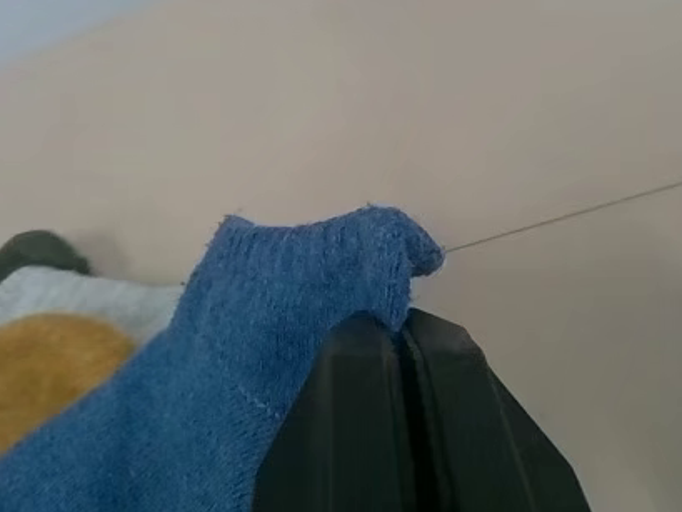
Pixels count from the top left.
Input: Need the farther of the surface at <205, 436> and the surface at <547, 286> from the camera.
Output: the surface at <547, 286>
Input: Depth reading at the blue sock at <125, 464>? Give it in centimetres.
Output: roughly 12.0 centimeters
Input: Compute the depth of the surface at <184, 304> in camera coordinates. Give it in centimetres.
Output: roughly 13.5 centimeters
